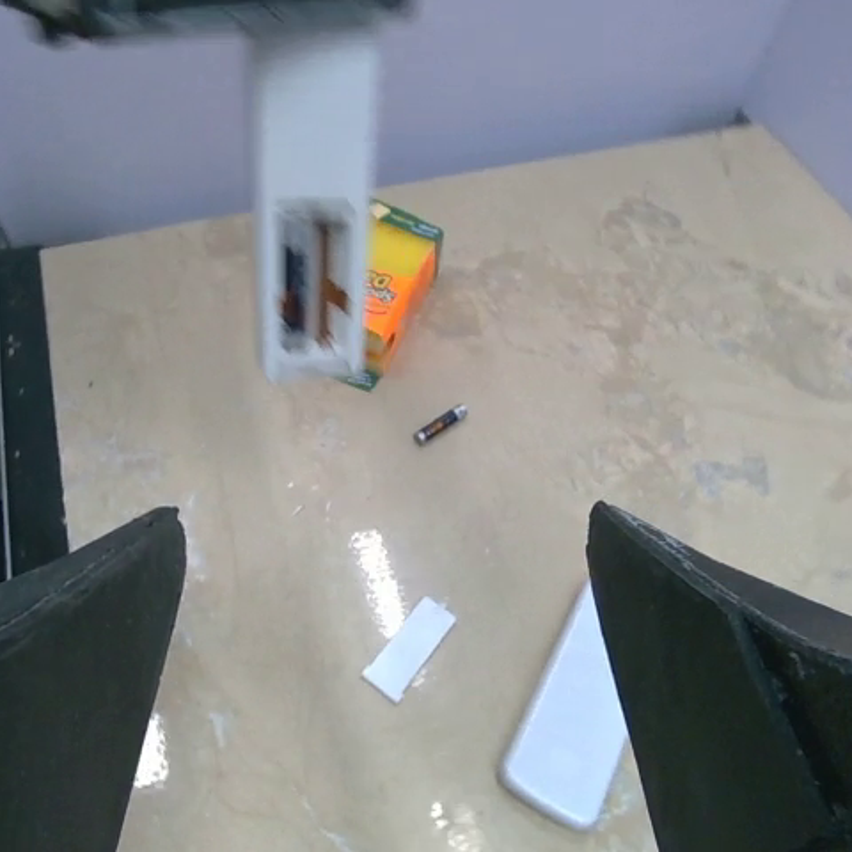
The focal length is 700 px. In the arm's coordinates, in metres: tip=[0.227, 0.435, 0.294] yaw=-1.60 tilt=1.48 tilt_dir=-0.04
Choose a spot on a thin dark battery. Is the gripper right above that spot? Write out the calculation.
Thin dark battery: at (449, 418)
Spot straight below the gripper: (364, 757)
Offset right in the picture ≈ 0.056 m
Offset up in the picture ≈ 0.217 m
Picture right, in the arm's axes = (cos(yaw), sin(yaw)) = (cos(-1.60), sin(-1.60)) = (-0.029, -1.000)
Picture up, in the arm's axes = (-sin(yaw), cos(yaw)) = (1.000, -0.029)
Move = offset right × picture right + offset up × picture up = 0.056 × (-0.029, -1.000) + 0.217 × (1.000, -0.029) = (0.215, -0.062) m
New position = tip + move = (0.227, 0.435) + (0.215, -0.062) = (0.442, 0.373) m
Length of the move = √(0.215² + (-0.062)²) = 0.224 m
Lined up (within 0.02 m)? 0.224 ≥ 0.02, so no
